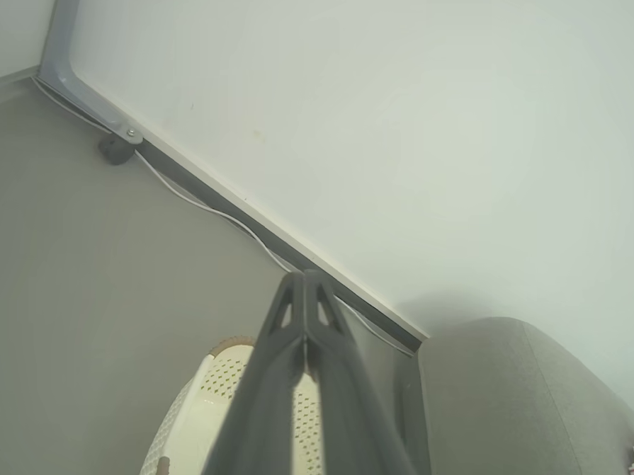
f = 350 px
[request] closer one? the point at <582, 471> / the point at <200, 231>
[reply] The point at <582, 471>
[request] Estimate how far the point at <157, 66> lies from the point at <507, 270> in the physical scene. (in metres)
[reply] 0.854 meters
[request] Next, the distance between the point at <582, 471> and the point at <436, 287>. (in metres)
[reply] 0.466 meters
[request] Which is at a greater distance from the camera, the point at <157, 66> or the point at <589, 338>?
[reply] The point at <589, 338>
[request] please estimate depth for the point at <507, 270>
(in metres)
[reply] 0.799 meters
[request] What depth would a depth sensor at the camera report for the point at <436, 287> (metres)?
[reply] 0.866 meters
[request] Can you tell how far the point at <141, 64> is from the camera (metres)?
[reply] 0.654 meters
